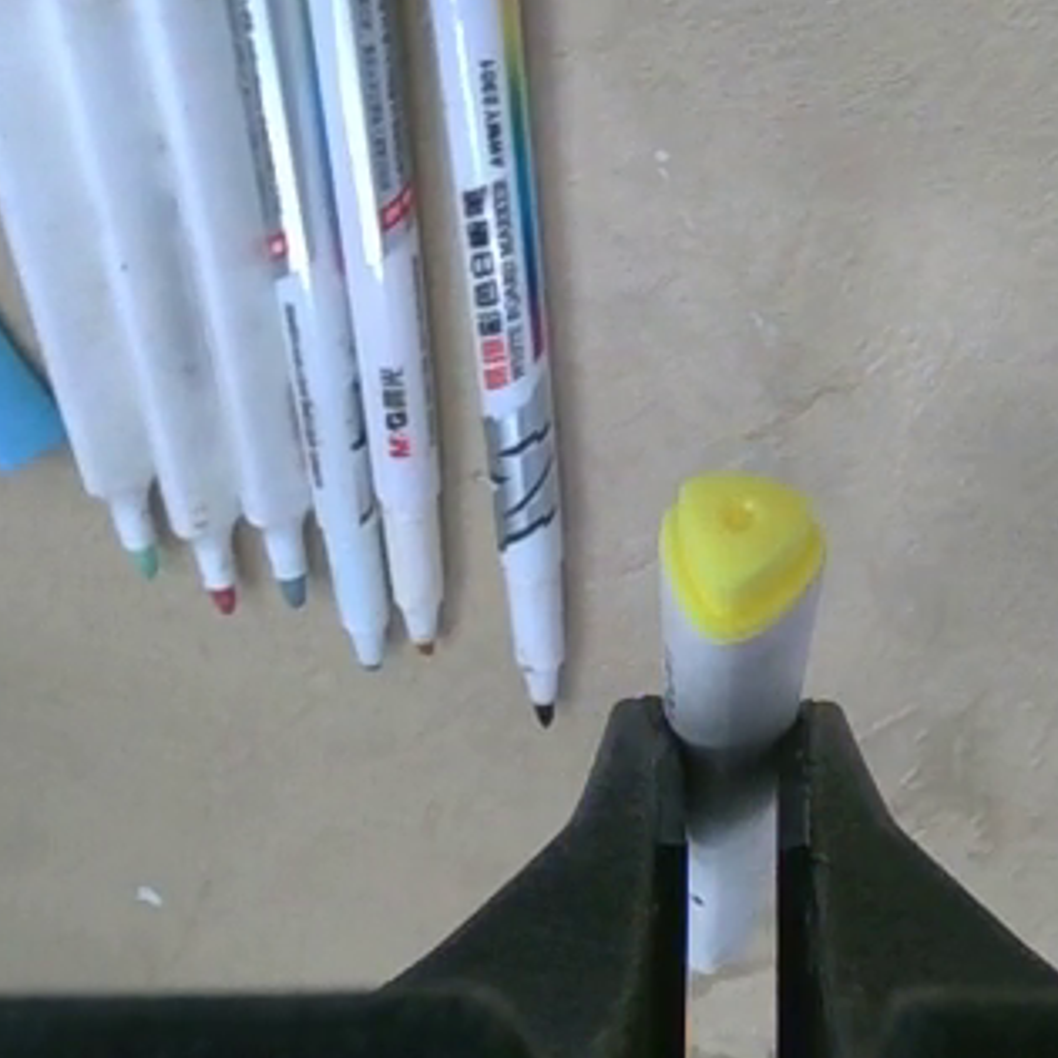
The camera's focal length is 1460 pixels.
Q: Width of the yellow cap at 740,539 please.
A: Something like 1.3 cm.
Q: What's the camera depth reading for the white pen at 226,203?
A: It's roughly 19.1 cm from the lens.
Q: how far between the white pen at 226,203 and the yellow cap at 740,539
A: My estimate is 11.1 cm.
